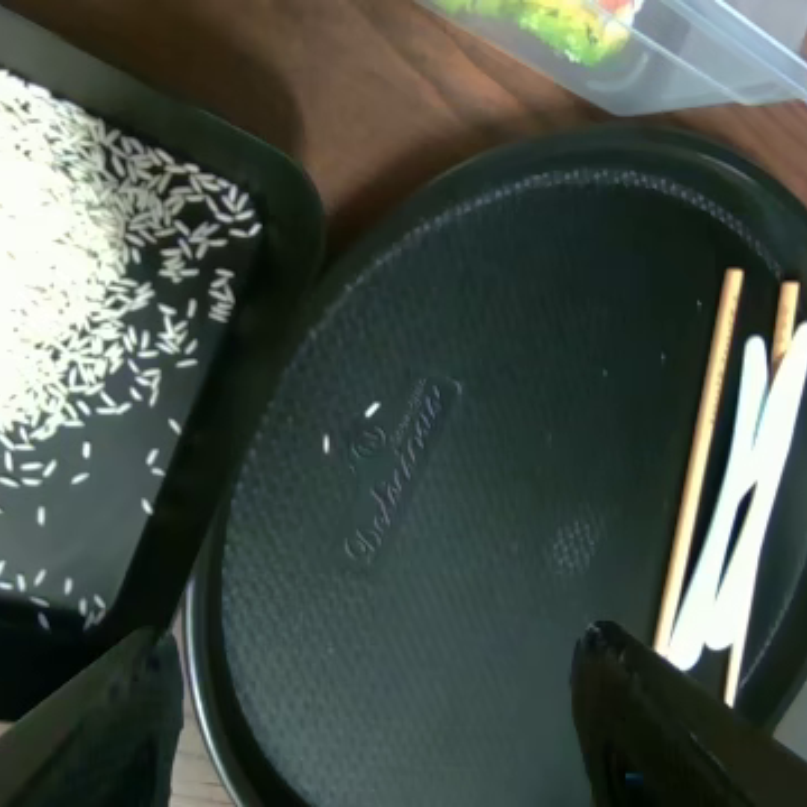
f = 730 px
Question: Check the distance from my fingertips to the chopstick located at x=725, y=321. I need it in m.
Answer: 0.303

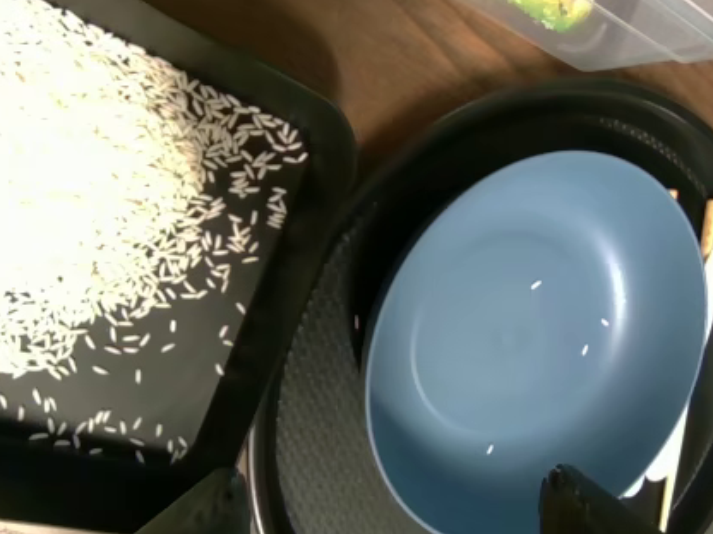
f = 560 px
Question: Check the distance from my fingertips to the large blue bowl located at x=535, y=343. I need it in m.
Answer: 0.240

